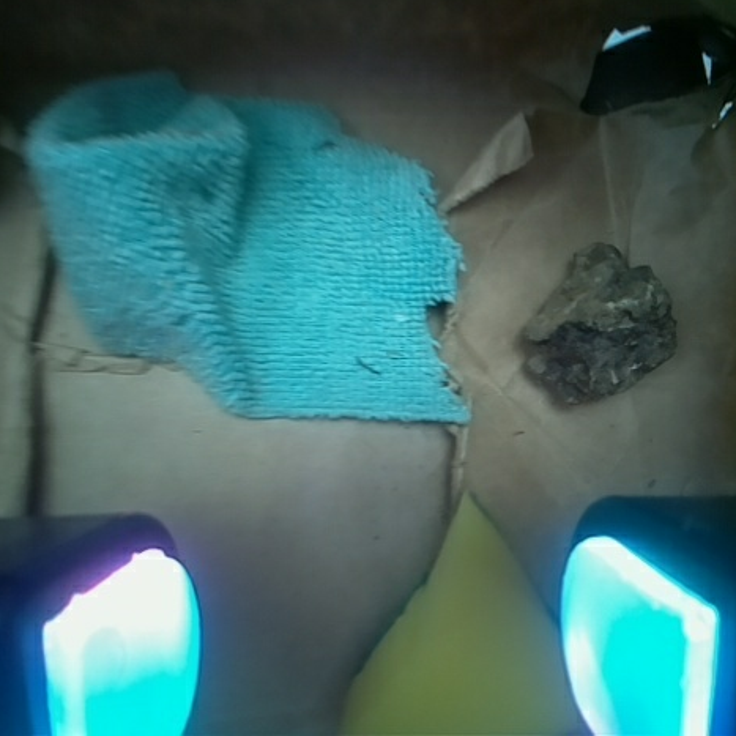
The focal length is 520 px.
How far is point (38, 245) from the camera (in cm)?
12.3
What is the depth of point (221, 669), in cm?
12.5
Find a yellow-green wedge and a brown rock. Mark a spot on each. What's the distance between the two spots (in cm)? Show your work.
Yellow-green wedge: pixel (457, 650), depth ≈ 10.3 cm
Brown rock: pixel (601, 323), depth ≈ 11.8 cm
Gap across the image ≈ 7.6 cm
Depth gap = 11.8 − 10.3 = 1.5 cm
Total distance = √(gap across the image² + depth gap²) = √(7.6² + 1.5²) = 7.7 cm
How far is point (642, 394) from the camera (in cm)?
14.3
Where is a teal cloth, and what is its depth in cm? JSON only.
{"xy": [246, 248], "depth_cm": 13.1}
